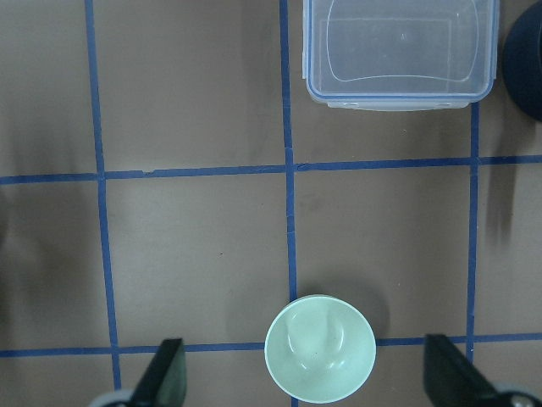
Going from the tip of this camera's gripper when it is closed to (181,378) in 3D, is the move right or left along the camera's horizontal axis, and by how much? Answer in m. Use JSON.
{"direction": "left", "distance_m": 0.044}

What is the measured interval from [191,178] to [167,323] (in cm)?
19.9

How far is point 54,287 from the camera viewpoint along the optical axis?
52.7 centimetres

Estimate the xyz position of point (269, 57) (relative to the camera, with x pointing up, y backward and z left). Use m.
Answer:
(0.183, -0.492, 0.004)

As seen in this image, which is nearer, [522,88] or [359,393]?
[522,88]

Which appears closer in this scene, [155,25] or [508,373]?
[155,25]

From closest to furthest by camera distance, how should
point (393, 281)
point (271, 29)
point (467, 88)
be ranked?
point (467, 88), point (271, 29), point (393, 281)

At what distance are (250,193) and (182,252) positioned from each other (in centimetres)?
11.9

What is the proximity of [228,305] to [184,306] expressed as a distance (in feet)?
0.19

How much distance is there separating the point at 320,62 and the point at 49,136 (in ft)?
1.17

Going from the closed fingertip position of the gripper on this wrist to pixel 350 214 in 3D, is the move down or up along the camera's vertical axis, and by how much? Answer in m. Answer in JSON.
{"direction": "up", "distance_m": 0.044}

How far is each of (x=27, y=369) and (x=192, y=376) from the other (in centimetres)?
23.0

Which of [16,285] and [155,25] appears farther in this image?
[16,285]

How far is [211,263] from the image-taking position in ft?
1.71

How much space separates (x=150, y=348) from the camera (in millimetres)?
535

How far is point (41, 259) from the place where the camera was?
524mm

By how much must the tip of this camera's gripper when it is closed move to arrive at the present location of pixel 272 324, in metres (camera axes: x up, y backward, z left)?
(-0.094, -0.336, 0.012)

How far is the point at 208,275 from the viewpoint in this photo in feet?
1.72

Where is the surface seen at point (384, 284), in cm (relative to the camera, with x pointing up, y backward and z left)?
(-10.7, -52.2, -14.7)

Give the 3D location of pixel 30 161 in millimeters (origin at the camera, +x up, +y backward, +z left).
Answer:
(55, -510, 315)

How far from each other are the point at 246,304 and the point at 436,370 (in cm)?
41.2

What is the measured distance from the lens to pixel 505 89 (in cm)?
49.2

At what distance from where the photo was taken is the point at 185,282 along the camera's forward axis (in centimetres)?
52.5

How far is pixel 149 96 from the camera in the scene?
50.0cm

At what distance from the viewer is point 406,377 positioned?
535 mm

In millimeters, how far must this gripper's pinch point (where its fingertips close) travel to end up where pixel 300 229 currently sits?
357

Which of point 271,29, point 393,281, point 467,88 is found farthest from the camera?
point 393,281
